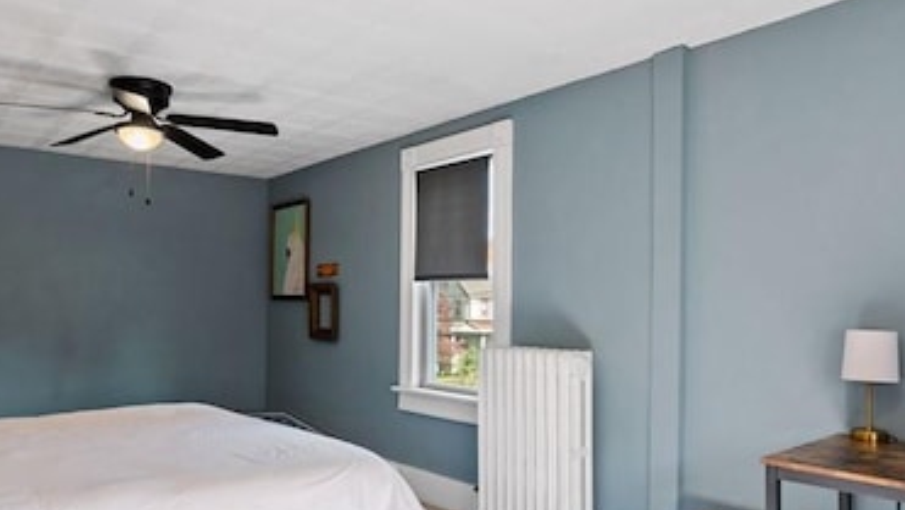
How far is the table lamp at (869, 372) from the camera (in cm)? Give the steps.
Edges: (872, 329), (872, 446)
Real span ≈ 39.0 cm
Span in pixels = 446 − 329 = 117 px
Focal length ≈ 720 px
Distance from the camera = focal length × real span ÷ span in pixels = 720 × 39.0 ÷ 117 = 240.0 cm
